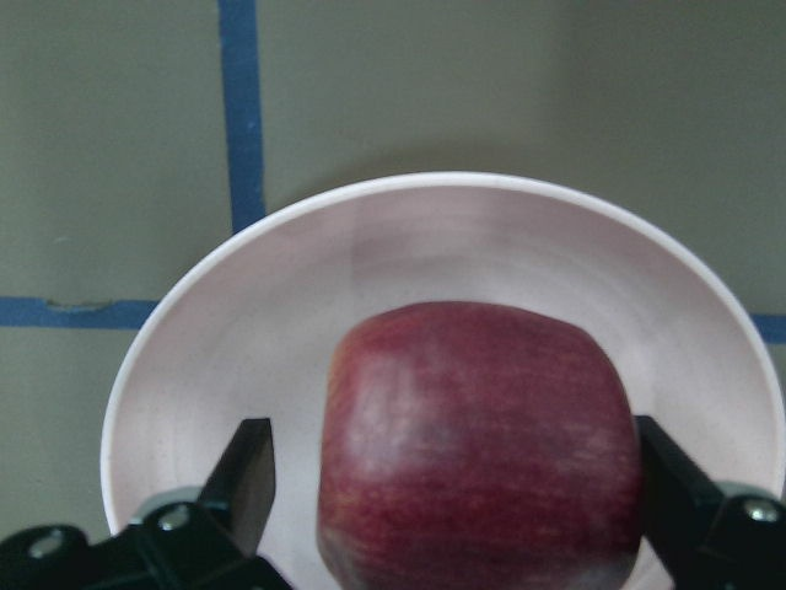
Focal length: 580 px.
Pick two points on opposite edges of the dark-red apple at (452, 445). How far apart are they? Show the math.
Actual size ≈ 6.2 cm
Endpoints: (322, 445), (636, 445)
Size in pixels = 636 - 322 = 314 px
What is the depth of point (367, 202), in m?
0.139
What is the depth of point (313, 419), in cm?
18.2
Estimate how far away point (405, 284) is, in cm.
16.6
